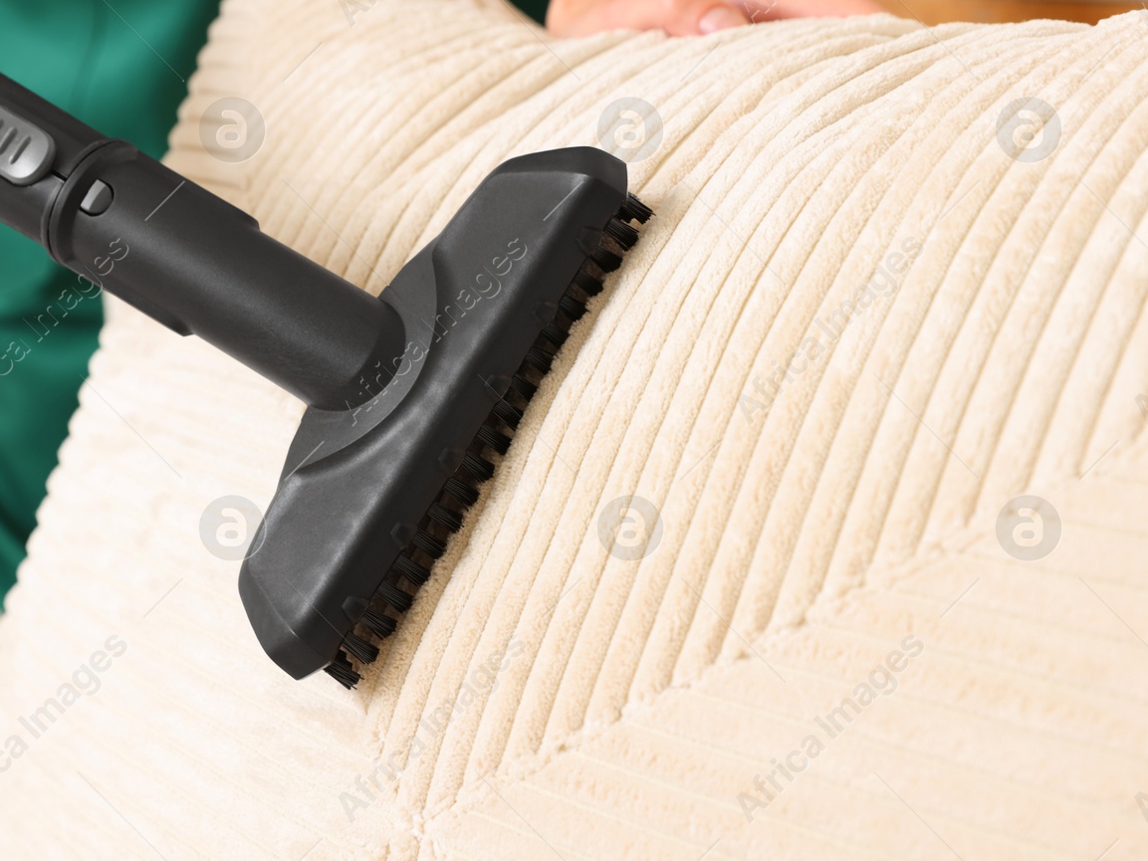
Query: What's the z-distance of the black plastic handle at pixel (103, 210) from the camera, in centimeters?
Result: 64.1 centimeters
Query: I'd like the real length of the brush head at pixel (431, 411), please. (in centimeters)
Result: 21.9 centimeters
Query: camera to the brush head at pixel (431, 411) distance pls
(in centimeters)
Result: 58.1 centimeters
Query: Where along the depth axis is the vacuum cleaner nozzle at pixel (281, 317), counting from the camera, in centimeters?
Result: 60.7 centimeters
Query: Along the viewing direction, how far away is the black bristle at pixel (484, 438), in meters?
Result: 0.588 meters
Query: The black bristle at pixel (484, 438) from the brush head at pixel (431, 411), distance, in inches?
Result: 0.9 inches
